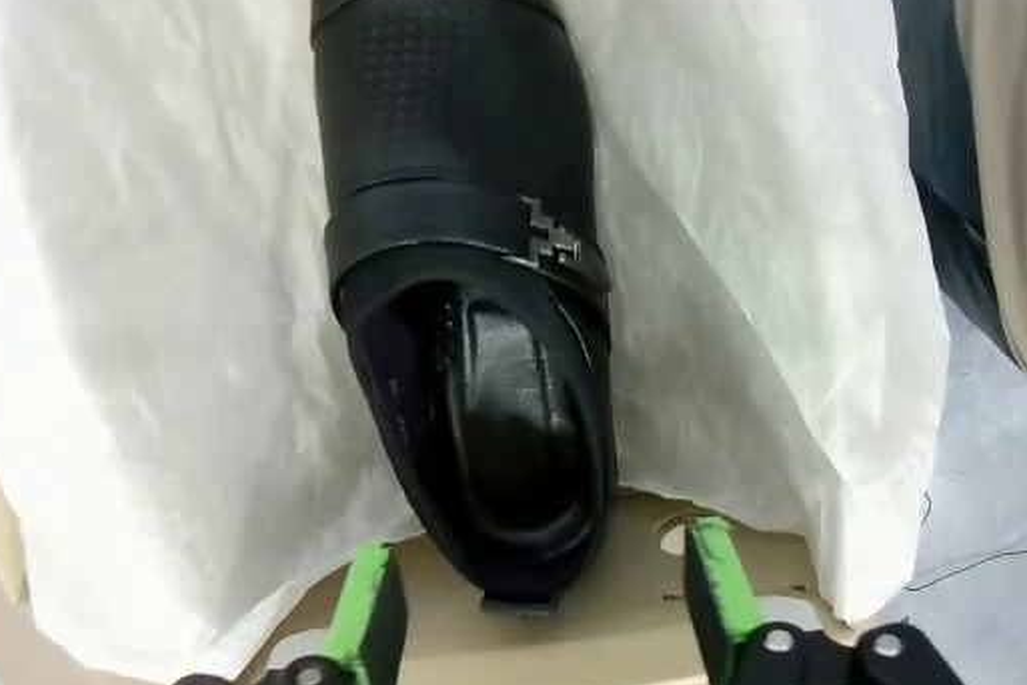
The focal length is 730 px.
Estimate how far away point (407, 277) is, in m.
0.192
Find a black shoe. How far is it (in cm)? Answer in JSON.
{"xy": [465, 259], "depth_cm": 19.3}
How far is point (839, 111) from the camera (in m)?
0.154
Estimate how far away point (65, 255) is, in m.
0.178
